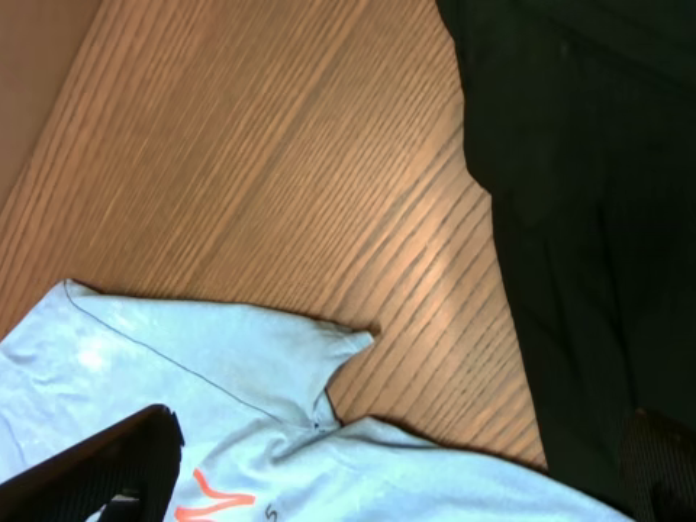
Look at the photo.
fingertip-to-long black garment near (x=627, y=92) lateral offset:
12.0 cm to the right
fingertip plane to the long black garment:
19.1 cm
hand-cam up/down offset from the gripper axis to the long black garment:
4.9 cm up
